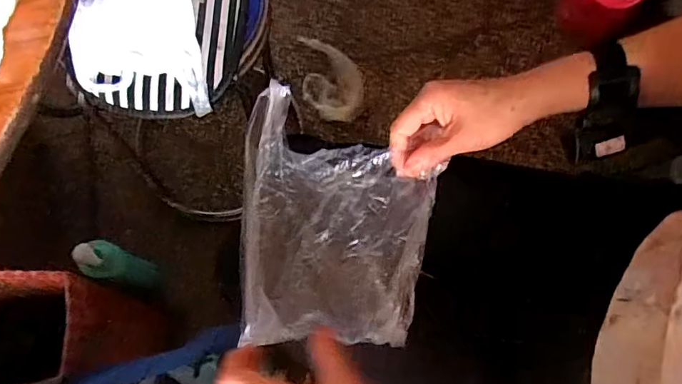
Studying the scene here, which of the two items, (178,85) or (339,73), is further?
(339,73)

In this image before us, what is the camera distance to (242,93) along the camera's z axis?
1098mm

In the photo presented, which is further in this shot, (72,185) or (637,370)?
(72,185)

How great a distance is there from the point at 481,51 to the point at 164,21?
2.596ft

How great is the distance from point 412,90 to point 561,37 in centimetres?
36.2

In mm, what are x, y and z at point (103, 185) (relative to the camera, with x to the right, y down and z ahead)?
(-507, -13, 1034)

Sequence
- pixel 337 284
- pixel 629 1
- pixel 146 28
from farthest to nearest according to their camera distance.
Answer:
pixel 629 1 > pixel 146 28 > pixel 337 284

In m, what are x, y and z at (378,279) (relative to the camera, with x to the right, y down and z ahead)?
(0.032, 0.075, 0.426)

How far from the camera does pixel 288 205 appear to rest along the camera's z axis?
48.2 centimetres

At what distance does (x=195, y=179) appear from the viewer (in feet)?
3.434

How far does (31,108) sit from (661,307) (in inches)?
17.08

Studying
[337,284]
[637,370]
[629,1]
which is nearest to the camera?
[637,370]

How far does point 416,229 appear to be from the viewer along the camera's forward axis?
448 mm

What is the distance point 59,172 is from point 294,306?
2.528 ft

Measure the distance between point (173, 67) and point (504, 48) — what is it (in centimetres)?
83.8

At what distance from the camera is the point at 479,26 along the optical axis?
3.918ft

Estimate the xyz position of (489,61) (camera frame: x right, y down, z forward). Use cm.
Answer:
(34.2, -30.0, 116.3)

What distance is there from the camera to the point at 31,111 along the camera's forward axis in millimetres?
289

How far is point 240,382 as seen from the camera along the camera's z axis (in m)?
0.353

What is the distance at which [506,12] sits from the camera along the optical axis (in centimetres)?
121.4

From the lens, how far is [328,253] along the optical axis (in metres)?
0.447

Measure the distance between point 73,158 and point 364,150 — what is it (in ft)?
2.586

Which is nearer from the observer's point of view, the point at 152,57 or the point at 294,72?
the point at 152,57
